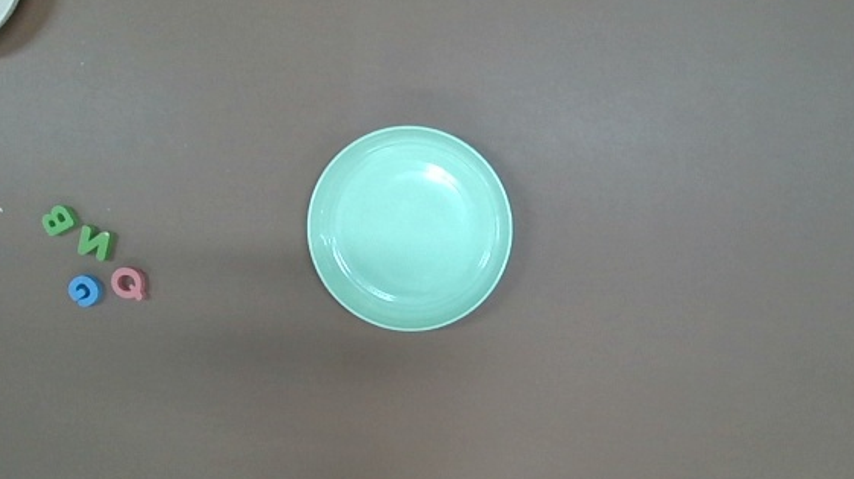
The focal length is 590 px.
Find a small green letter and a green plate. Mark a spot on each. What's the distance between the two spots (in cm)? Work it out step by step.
Small green letter: at (61, 219), depth: about 60.5 cm
Green plate: at (410, 221), depth: about 58.8 cm
Offset in the image plane: about 36.2 cm
Depth offset = 60.5 - 58.8 = 1.7 cm
Straight-line distance = sqrt(offset in the image plane^2 + depth offset^2) = sqrt(36.2^2 + 1.7^2) = 36.2 cm
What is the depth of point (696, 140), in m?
0.564
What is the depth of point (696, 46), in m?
0.550
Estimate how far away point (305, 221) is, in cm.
59.5
